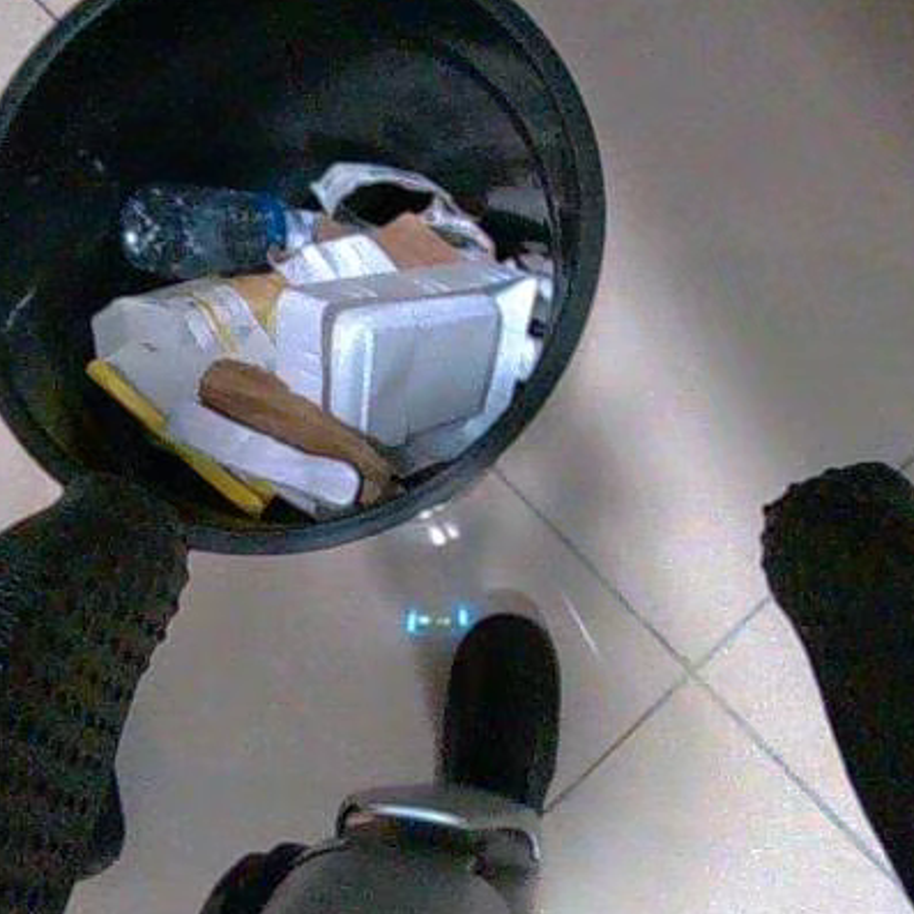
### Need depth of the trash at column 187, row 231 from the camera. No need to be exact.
The camera is separated from the trash at column 187, row 231 by 492 millimetres.

